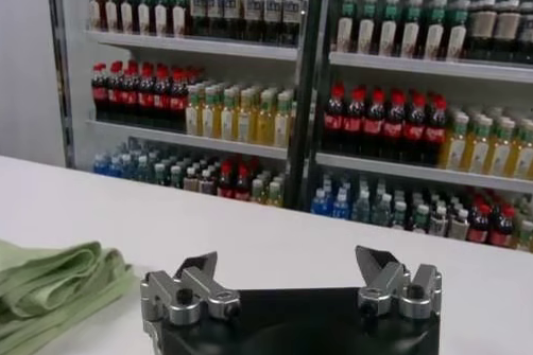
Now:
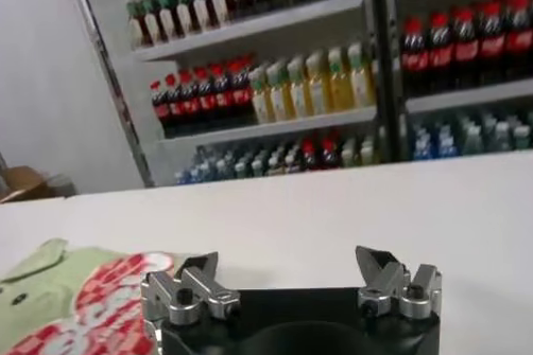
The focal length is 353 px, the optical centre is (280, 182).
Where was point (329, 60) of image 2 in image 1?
[261, 97]
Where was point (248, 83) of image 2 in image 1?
[187, 94]
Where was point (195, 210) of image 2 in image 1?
[65, 195]
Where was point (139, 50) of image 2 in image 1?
[93, 31]
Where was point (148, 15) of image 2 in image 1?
[110, 2]
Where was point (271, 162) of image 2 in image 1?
[189, 171]
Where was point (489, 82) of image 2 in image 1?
[385, 157]
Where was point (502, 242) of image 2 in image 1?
[259, 278]
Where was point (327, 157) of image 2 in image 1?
[239, 181]
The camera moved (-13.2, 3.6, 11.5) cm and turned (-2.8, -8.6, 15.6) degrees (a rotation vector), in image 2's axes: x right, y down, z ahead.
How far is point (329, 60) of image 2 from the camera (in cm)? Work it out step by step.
Match in image 1: (261, 97)
Lens distortion: small
Without the rotation = (261, 97) rotated by (2.8, 8.6, -15.6) degrees = (289, 80)
Parallax in x = 289 - 329 = -40 px
Pixels from centre = 289 - 280 = 9 px
Depth = (focal length * move right - pixels from centre * move ahead) / parallax = (353 * (-13.2) - 9 * 11.5) / (-40) = (-4659.6 - 103.5) / (-40) = -4763.1 / (-40) = 119.1 cm
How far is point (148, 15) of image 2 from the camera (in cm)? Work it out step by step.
Match in image 1: (110, 2)
Lens distortion: small
Without the rotation = (110, 2) rotated by (2.8, 8.6, -15.6) degrees = (126, 37)
Parallax in x = 126 - 148 = -22 px
Pixels from centre = 126 - 280 = -154 px
Depth = (focal length * move right - pixels from centre * move ahead) / parallax = (353 * (-13.2) - (-154) * 11.5) / (-22) = (-4659.6 - (-1771)) / (-22) = -2888.6 / (-22) = 131.3 cm
